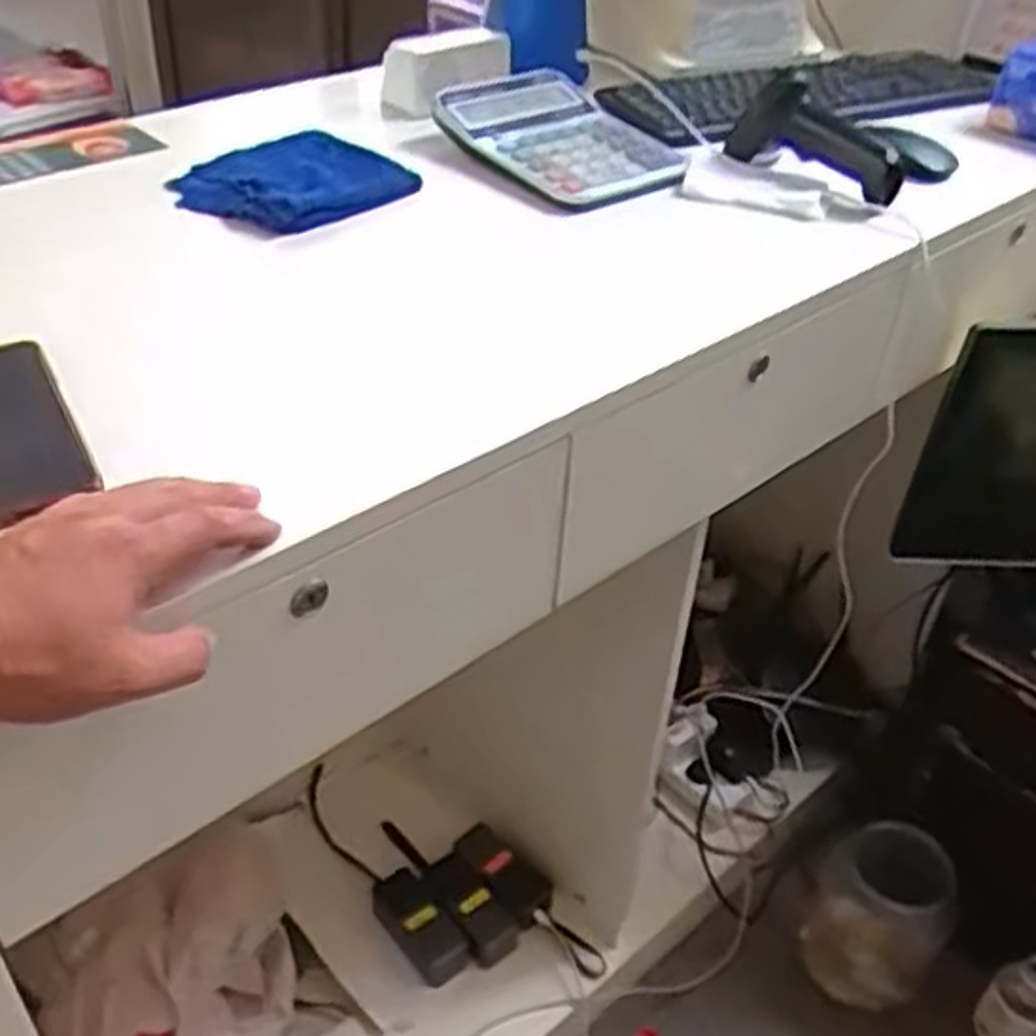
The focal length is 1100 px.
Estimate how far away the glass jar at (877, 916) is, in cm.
136.3
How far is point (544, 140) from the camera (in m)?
0.939
